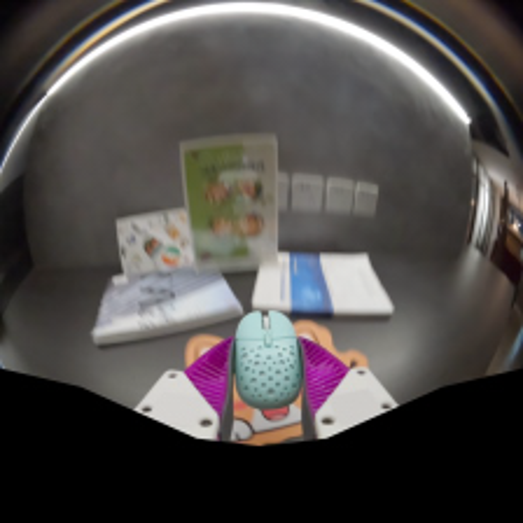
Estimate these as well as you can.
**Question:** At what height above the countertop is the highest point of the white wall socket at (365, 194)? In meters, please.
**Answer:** 0.232 metres

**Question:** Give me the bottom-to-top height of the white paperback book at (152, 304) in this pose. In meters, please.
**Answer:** 0.019 metres

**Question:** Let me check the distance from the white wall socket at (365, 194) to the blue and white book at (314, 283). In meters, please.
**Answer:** 0.348 metres

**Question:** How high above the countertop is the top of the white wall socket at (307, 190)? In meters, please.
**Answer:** 0.234 metres

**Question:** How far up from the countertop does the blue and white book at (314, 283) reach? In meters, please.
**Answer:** 0.028 metres

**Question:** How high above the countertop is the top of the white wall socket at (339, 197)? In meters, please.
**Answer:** 0.234 metres

